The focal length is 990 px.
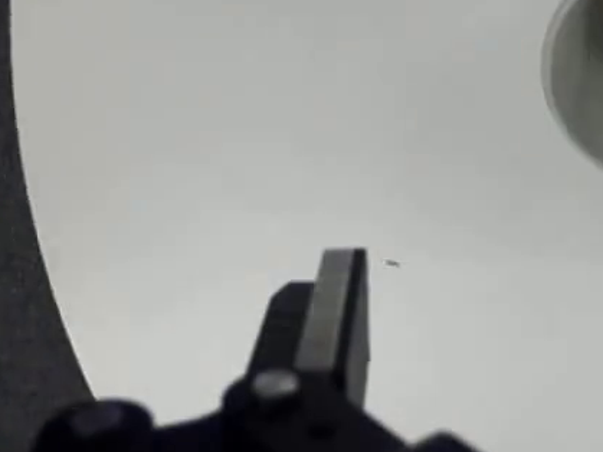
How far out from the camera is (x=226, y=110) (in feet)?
1.677

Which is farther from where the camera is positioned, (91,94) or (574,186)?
(91,94)

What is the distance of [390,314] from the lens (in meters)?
0.544

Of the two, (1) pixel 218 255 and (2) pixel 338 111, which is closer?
(2) pixel 338 111

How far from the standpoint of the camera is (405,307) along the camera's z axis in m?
0.537

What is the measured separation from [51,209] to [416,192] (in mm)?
222

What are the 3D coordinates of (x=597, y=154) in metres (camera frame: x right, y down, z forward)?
(0.103, -0.025, 0.330)

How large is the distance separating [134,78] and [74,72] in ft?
0.114

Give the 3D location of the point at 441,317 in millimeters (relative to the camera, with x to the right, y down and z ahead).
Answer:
(76, 49, 532)

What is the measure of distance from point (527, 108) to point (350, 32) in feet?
0.298

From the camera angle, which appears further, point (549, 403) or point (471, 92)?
point (549, 403)

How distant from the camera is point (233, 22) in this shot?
482 mm

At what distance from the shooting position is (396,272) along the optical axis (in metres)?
0.528

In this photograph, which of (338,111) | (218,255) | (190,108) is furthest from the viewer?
(218,255)

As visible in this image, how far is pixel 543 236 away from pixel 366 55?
12.6 cm

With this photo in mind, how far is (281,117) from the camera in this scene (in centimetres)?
50.1

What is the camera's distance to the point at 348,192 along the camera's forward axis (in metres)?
0.511

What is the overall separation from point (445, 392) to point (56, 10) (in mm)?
293

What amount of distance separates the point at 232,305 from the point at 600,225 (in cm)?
22.2

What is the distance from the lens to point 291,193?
0.524 m

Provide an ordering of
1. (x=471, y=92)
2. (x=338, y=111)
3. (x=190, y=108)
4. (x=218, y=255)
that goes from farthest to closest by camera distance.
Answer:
(x=218, y=255), (x=190, y=108), (x=338, y=111), (x=471, y=92)

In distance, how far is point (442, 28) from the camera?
1.455 feet

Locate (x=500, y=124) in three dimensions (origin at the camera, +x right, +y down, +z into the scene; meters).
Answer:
(0.095, -0.048, 0.458)
